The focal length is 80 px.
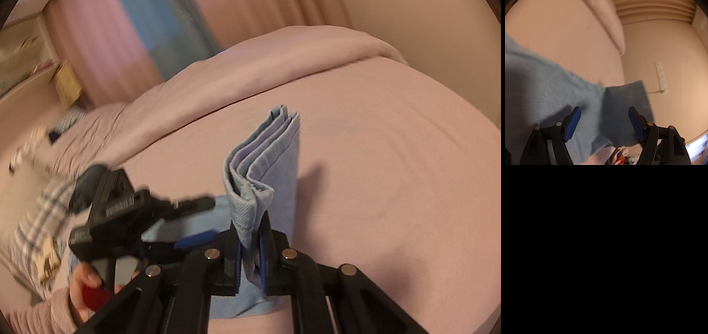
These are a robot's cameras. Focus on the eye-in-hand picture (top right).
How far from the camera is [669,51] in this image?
832 mm

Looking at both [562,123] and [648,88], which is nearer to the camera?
[562,123]

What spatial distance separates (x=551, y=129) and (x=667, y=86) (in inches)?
44.44

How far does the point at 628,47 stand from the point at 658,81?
0.618 metres

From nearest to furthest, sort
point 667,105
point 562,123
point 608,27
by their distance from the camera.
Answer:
point 562,123, point 608,27, point 667,105

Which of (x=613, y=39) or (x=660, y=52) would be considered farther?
(x=660, y=52)

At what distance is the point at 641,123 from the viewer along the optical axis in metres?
0.075

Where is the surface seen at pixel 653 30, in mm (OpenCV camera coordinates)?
(725, -805, 905)

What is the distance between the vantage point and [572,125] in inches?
3.15

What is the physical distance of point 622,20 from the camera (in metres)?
0.992

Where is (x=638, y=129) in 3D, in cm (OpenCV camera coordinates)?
(3.6, 5.3, 7.7)

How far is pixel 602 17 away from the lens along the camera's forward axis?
317mm

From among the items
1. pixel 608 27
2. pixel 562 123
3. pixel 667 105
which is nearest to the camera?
pixel 562 123

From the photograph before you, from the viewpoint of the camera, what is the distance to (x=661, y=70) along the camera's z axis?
871 millimetres

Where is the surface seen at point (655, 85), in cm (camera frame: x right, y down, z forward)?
(62.4, 4.0, 89.7)

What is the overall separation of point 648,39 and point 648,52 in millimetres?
218

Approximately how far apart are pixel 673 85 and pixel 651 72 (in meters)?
0.356

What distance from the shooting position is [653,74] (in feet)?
3.023

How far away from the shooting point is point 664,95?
0.822 m

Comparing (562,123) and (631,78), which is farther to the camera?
(631,78)

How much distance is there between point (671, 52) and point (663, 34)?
315mm

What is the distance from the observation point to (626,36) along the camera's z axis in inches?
42.09

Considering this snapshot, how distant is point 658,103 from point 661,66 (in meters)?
0.480
